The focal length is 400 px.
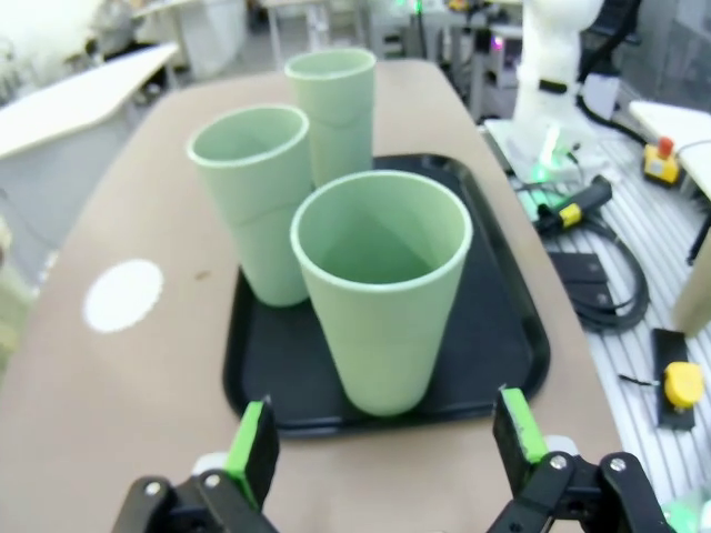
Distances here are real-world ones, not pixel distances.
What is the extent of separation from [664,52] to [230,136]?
11.895 ft

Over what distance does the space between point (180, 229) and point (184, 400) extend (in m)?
0.23

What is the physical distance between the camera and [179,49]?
307.7cm

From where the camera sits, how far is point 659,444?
360 millimetres

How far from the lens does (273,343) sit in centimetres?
33.8

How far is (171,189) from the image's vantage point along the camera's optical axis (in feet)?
1.69

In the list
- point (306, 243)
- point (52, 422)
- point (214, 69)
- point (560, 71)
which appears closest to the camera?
point (306, 243)

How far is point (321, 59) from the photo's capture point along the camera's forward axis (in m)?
0.38

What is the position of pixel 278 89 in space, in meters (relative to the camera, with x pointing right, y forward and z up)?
(-0.148, 0.714, 0.352)

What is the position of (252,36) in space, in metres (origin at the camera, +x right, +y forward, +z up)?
(-1.182, 4.010, 2.724)

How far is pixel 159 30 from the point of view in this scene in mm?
2913

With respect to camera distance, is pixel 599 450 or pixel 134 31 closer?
pixel 599 450

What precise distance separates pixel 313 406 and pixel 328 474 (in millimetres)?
54

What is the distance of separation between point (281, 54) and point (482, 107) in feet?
6.16

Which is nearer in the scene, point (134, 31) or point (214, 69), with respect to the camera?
point (134, 31)

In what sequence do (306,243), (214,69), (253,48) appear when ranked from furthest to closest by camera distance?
1. (253,48)
2. (214,69)
3. (306,243)

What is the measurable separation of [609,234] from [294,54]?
3335 mm

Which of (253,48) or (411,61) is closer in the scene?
(411,61)

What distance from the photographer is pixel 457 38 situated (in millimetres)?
2188

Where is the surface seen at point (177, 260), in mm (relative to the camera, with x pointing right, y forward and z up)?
(-197, 419, 14)

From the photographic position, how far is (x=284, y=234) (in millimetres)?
298

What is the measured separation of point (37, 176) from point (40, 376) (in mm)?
1128

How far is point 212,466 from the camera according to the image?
10.0 cm
